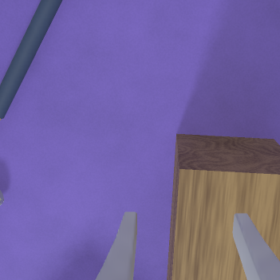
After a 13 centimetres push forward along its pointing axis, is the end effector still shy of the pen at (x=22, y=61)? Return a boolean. false
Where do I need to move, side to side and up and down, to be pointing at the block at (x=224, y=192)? That's 1.5 centimetres to the right and 0.4 centimetres up.
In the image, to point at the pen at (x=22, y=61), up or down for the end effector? Looks like up.
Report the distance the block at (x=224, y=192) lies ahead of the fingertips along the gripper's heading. 1.5 centimetres along the approach axis.
